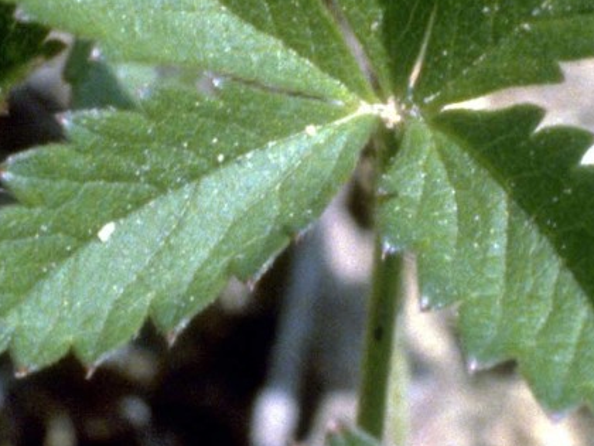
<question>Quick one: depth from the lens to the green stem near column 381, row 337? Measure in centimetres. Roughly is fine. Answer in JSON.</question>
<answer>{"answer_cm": 13}</answer>
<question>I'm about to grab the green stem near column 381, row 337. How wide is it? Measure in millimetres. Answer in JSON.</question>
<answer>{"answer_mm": 2}</answer>
